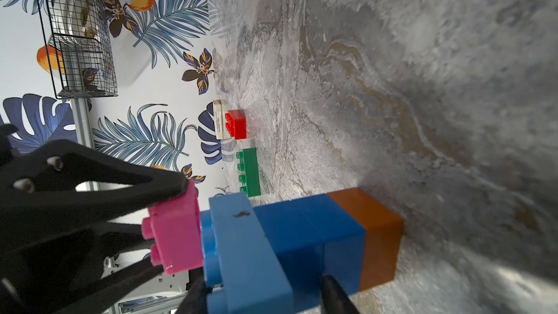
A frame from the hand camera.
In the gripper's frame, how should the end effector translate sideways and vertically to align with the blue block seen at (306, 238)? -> Go 1.4 cm to the right and 2.1 cm up.
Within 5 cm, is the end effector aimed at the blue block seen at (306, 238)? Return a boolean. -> true
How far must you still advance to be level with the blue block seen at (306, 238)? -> About 0.5 cm, forward only.
